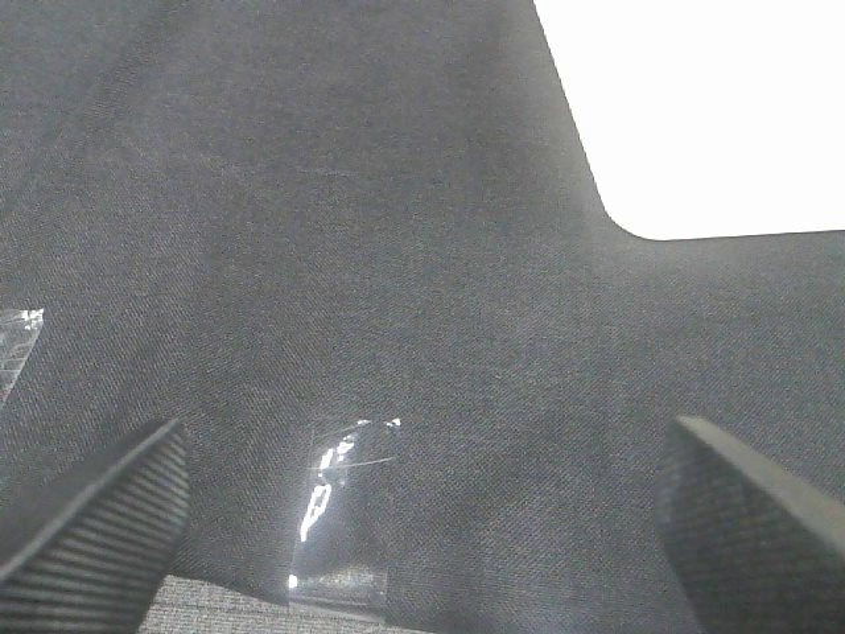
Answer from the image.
Prompt: Which way should the end effector shift to line up with the grey cloth at (292, 221), left or right?
Response: Left.

Prompt: I need the approach-axis distance from the fingertips to the grey cloth at (292, 221). Measure in cm. A rough figure will do. Say it as you would aloud.
Response: Thirty-one centimetres.

